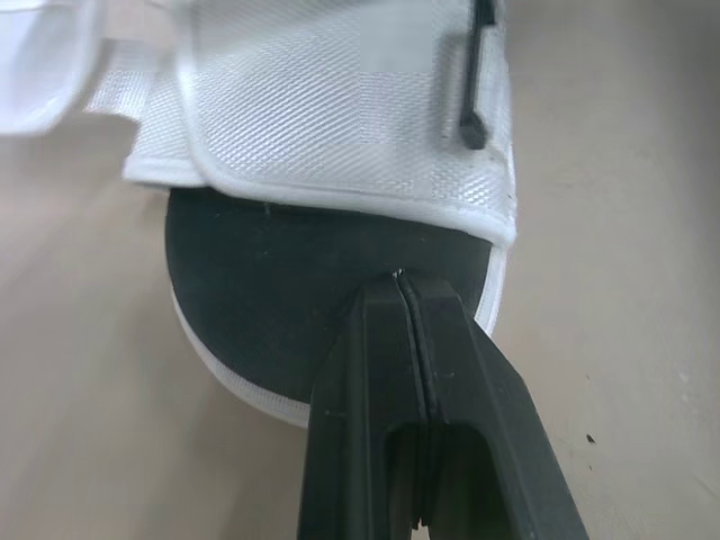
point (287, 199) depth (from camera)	0.10 meters
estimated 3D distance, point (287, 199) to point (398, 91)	0.04 meters
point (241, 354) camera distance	0.10 meters
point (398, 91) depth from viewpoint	0.10 meters
